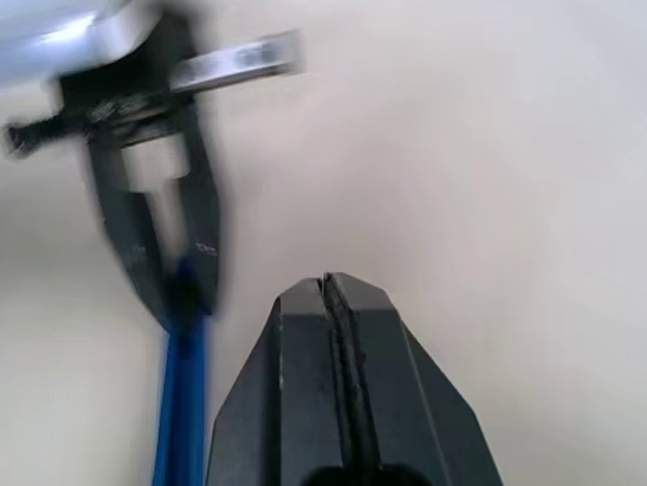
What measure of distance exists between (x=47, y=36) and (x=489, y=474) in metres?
0.116

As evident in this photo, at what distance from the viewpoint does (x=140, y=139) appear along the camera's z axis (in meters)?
0.172

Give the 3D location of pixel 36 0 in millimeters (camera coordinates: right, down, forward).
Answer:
(-58, -49, 108)

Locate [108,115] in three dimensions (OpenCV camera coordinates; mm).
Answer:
(-65, -39, 163)

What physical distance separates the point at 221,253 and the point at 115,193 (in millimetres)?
38

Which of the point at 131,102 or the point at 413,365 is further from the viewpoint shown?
the point at 131,102

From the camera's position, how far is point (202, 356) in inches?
7.14

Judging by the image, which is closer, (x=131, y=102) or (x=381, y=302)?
(x=381, y=302)

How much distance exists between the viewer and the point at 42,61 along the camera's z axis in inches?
4.62

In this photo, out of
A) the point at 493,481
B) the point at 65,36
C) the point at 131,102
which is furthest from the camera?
the point at 131,102

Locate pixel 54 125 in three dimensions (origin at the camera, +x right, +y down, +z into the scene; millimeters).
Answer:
(-83, -36, 164)

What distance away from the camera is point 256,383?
0.222ft

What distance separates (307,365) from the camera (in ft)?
0.221

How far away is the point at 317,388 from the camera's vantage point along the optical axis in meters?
0.065

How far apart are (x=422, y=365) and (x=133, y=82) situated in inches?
5.04

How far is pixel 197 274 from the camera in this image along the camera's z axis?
0.592 ft

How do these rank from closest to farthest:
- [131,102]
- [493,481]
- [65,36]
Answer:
[493,481]
[65,36]
[131,102]

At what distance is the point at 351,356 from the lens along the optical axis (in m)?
0.069

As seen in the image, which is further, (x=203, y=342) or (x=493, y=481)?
(x=203, y=342)

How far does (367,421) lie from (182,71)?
0.132 metres

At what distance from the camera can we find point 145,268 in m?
0.175

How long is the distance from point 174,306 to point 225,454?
5.03 inches
